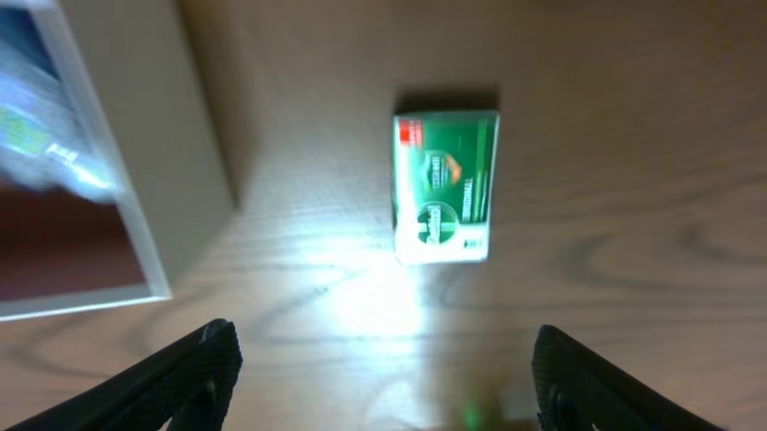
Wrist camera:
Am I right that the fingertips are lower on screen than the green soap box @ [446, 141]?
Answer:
yes
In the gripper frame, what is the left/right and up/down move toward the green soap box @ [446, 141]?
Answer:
1.3 inches to the right, then 0.8 inches up
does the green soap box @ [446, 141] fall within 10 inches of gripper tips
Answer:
yes
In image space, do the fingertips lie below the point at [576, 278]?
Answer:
yes
